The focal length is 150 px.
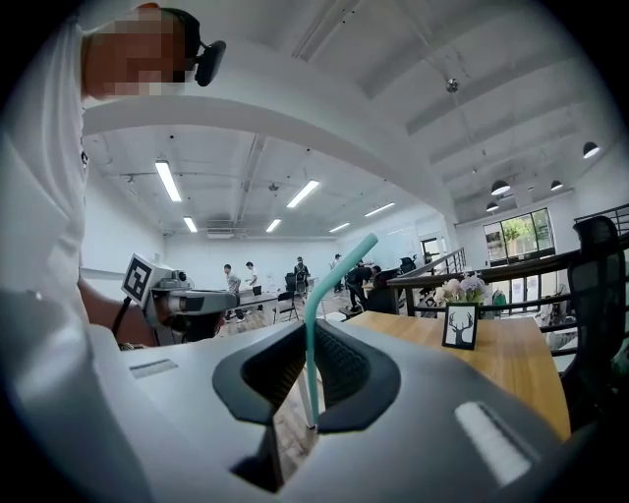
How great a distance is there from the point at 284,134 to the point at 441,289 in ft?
4.428

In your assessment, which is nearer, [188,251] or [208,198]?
[208,198]

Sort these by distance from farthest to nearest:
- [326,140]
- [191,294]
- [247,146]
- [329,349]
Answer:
1. [247,146]
2. [326,140]
3. [191,294]
4. [329,349]

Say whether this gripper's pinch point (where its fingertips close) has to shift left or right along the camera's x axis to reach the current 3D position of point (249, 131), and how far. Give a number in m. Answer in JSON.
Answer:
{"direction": "left", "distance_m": 0.440}

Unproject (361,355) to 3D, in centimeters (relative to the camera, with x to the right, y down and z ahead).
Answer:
(2.3, 5.1, 6.1)

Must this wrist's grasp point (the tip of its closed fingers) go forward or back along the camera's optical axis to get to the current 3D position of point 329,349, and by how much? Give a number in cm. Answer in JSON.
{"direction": "back", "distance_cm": 2.4}

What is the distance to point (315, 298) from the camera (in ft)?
0.295

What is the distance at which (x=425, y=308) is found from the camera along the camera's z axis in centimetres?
91.7

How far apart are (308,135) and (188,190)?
144.97 inches

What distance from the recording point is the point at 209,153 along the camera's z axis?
6.758ft

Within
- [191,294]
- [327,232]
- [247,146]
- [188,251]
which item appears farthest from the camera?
[327,232]

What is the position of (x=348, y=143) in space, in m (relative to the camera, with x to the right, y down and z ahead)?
(0.282, -0.885, 1.070)

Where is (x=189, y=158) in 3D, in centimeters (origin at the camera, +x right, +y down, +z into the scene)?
(-228.9, -166.8, 197.0)

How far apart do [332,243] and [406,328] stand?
18.471 ft

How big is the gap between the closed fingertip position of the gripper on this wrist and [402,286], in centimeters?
121.3

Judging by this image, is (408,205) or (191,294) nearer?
(191,294)

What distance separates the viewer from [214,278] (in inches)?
188.95

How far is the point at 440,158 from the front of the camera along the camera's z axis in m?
2.868

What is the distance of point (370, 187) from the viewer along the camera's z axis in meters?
4.569

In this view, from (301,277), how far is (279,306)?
200.0 centimetres

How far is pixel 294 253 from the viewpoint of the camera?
246.35 inches

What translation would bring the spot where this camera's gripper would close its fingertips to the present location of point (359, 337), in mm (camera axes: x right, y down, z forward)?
(33, -3, -31)

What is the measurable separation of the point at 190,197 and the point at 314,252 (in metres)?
4.838

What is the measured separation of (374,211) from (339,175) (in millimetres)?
1936

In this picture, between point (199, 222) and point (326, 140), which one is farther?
point (199, 222)

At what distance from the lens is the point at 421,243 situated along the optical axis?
4605 millimetres

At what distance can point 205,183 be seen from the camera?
2.894 m
